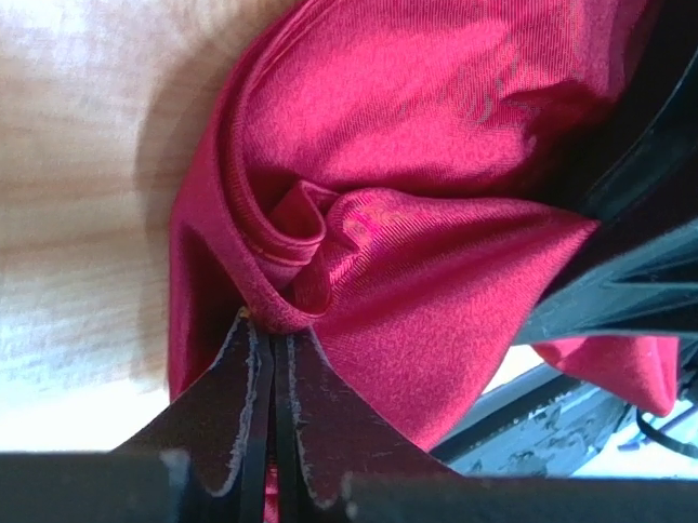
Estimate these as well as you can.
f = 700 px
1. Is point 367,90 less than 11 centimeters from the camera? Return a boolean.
False
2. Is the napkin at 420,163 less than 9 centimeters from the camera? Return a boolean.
False
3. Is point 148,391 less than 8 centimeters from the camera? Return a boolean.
False
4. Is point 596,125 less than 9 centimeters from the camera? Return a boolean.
False
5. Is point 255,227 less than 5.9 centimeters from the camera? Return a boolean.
False
